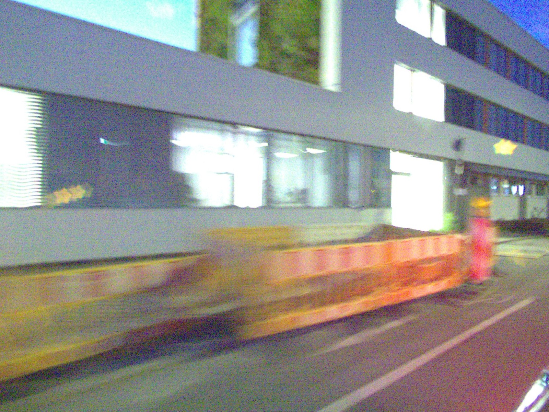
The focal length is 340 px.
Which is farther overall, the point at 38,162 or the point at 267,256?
the point at 267,256

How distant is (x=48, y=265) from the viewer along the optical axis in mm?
7078

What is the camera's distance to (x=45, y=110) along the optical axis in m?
7.14

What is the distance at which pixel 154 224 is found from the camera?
27.4 ft

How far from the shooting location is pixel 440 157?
51.2ft

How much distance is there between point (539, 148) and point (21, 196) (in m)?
27.7

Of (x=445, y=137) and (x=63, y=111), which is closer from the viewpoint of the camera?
(x=63, y=111)

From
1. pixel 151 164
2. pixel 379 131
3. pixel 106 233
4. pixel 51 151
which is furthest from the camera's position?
pixel 379 131

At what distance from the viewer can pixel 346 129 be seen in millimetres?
12036

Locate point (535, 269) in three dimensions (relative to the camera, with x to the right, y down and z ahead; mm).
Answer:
(6073, 1424, 7845)

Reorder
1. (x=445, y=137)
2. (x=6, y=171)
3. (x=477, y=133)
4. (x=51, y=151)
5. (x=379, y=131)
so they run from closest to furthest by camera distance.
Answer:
1. (x=6, y=171)
2. (x=51, y=151)
3. (x=379, y=131)
4. (x=445, y=137)
5. (x=477, y=133)

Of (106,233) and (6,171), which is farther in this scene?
(106,233)

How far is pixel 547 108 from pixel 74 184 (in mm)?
28615

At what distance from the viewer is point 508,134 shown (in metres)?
20.3

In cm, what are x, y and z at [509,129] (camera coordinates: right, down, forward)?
(1408, -439, 2014)

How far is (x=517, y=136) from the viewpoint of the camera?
69.0 feet

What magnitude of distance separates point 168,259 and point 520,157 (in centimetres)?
2214

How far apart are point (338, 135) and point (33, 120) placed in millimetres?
8669

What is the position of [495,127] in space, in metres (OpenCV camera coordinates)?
(12.73, -4.36, 19.34)

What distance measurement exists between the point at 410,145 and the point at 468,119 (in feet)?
18.6

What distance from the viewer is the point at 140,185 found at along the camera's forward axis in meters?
8.23

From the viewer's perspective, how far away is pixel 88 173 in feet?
24.9

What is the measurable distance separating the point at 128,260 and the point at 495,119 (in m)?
20.8
